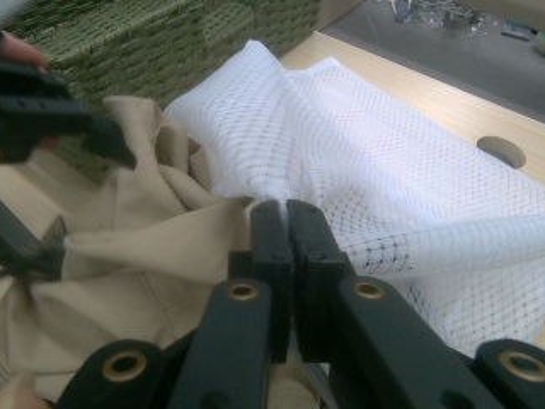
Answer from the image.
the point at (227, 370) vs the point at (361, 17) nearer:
The point at (227, 370)
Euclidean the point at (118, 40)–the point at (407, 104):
0.321m
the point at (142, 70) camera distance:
0.290m
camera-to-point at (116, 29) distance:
0.256m
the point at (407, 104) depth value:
0.437m
